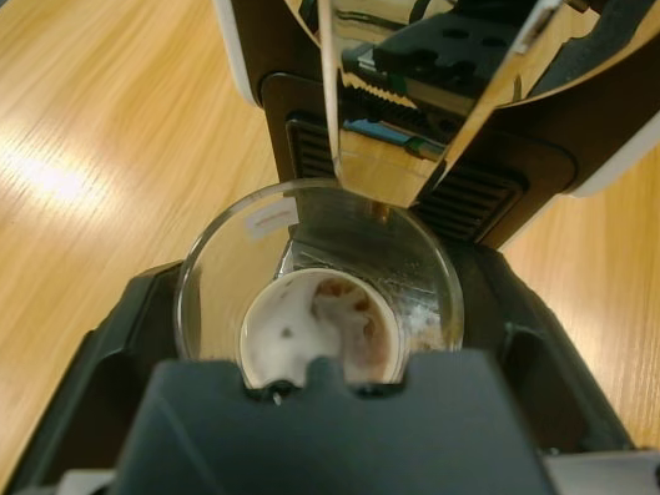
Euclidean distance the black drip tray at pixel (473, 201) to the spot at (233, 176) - 6 inches
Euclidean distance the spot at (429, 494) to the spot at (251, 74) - 4 inches
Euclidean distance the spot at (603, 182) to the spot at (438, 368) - 3 inches
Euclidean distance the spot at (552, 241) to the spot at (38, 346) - 12 inches
